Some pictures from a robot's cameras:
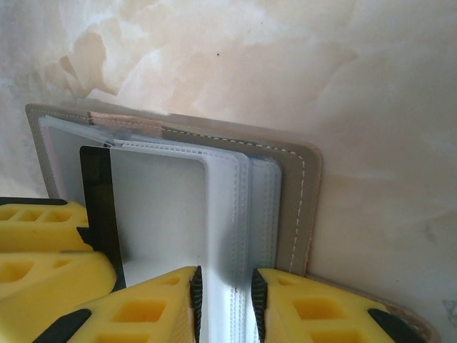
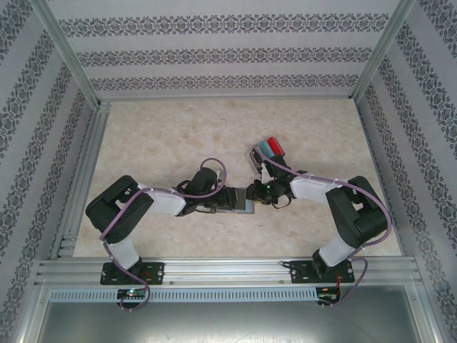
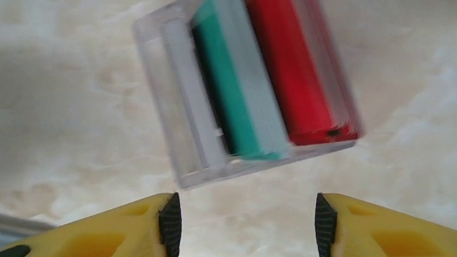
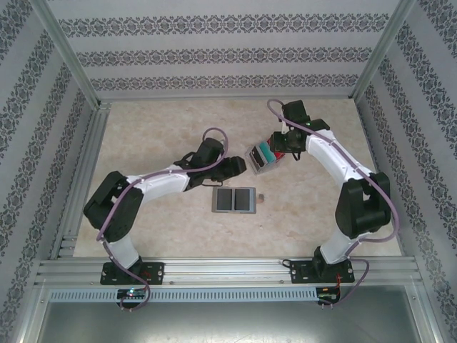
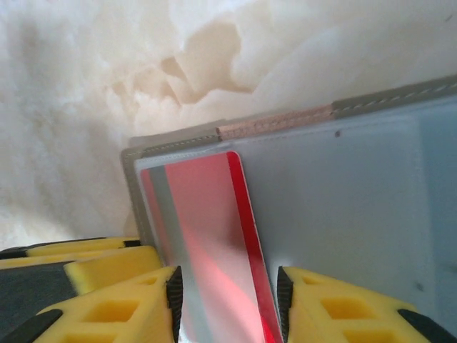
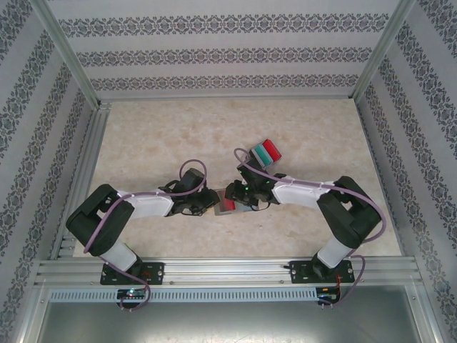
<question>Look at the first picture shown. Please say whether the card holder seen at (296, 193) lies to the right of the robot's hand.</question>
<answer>yep</answer>
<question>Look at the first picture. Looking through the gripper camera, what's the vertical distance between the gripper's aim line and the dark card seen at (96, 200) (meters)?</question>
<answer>up 0.013 meters</answer>
